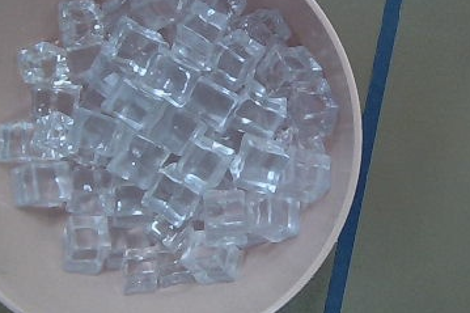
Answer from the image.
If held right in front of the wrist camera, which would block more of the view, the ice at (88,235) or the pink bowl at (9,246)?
the pink bowl

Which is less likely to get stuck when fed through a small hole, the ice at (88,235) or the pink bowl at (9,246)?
the ice

